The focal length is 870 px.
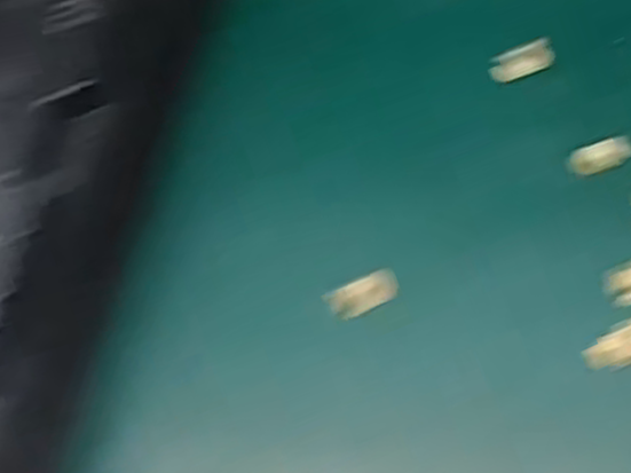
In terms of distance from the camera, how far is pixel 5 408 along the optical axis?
40.8cm

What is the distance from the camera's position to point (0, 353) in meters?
0.411

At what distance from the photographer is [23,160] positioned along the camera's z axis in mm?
430

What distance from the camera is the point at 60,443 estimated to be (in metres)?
0.425

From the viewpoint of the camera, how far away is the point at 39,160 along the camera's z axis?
436 mm

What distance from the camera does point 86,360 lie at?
0.443 metres

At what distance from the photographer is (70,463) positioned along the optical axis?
0.423 meters

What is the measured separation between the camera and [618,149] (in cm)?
42.7

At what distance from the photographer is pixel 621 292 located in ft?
1.291
